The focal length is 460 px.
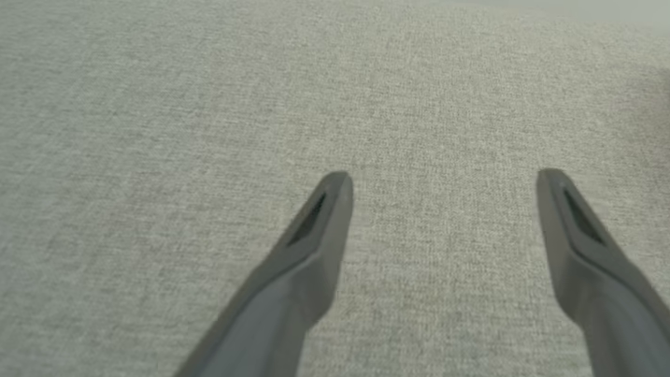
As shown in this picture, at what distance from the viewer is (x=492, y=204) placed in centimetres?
16.4

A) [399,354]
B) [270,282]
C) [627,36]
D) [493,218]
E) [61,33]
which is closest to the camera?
[270,282]

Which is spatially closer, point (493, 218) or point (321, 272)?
point (321, 272)

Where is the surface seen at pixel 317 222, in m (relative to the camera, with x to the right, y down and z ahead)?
(-0.003, 0.006, 0.094)

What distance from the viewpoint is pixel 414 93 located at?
21.2 cm

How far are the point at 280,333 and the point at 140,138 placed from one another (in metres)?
0.14

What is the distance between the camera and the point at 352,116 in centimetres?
19.8

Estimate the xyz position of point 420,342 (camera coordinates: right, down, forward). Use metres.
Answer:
(0.024, 0.043, 0.131)

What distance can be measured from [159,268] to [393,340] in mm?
71

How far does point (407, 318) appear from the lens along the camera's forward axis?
0.14m

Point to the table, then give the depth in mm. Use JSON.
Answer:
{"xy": [110, 140], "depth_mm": 186}

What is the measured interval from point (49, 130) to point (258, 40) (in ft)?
0.33

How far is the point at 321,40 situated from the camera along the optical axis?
24.7 centimetres

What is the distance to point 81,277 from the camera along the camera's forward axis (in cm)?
14.7

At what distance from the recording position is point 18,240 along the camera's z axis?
156 mm

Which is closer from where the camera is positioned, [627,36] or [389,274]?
[389,274]

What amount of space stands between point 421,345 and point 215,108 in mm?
126

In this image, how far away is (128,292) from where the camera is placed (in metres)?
0.14
